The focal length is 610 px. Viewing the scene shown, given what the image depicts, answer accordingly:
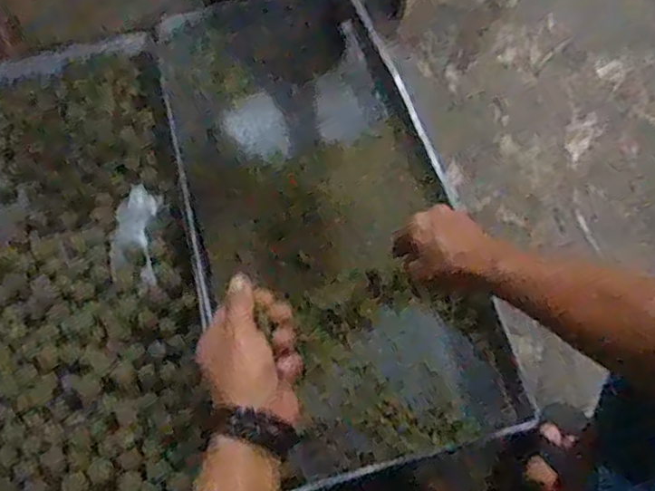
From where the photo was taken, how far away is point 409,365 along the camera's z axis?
2.708 ft

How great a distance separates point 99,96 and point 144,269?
13.03 inches

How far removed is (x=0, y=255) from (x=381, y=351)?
0.572m

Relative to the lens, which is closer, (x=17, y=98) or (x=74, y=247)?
(x=74, y=247)

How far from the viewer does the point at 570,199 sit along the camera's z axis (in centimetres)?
96.4

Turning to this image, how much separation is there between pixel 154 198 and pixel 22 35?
0.469 meters

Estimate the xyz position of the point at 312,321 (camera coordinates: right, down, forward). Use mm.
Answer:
(-23, 103, 841)

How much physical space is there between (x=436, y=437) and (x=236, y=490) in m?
0.473

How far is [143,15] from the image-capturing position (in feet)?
3.940

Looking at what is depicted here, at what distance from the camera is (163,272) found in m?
0.866

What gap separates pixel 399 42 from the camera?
3.535 feet

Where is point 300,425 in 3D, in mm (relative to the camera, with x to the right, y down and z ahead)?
(-38, 234, 802)

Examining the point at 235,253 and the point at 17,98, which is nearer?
the point at 235,253

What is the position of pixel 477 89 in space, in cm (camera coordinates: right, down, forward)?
(26.3, -27.7, 107.3)

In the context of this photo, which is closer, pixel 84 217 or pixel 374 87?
pixel 84 217

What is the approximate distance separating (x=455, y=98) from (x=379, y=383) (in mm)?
528

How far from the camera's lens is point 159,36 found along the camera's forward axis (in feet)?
3.504

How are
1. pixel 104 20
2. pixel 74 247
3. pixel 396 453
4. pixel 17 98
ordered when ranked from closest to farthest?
pixel 396 453
pixel 74 247
pixel 17 98
pixel 104 20

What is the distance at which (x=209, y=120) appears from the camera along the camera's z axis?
0.999 m

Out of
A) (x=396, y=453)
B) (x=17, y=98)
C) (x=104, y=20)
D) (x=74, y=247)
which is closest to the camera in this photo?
(x=396, y=453)

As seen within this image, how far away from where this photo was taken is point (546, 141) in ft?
3.353

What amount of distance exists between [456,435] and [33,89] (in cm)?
86.5

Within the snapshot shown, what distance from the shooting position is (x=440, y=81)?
1.072m
